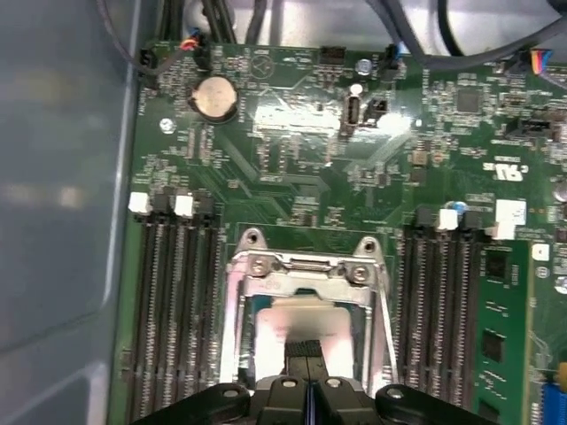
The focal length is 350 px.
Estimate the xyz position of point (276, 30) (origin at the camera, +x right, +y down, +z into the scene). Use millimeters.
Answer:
(-3, -101, 190)

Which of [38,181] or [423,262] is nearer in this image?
[38,181]

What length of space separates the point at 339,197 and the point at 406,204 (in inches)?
1.25

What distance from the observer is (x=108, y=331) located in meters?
0.164

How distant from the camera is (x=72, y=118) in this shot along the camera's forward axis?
13.0 cm

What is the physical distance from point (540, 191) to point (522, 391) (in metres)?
0.092

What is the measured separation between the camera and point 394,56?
15.5cm

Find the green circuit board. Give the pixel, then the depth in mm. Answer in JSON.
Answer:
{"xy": [292, 186], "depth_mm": 170}

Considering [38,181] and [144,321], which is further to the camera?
[144,321]

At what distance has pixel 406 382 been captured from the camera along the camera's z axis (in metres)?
0.161

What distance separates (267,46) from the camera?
0.573 ft

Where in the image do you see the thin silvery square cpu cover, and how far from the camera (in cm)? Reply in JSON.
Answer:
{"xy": [236, 319], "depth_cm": 16.5}

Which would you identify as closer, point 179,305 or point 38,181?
point 38,181

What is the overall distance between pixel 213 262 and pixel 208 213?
0.027 meters

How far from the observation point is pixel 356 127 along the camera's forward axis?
0.559 feet

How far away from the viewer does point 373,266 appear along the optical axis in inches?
6.42

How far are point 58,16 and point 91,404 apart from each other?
0.162 m

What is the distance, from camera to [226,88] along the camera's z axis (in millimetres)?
168

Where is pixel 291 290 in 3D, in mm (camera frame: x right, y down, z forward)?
(5, 34, 161)
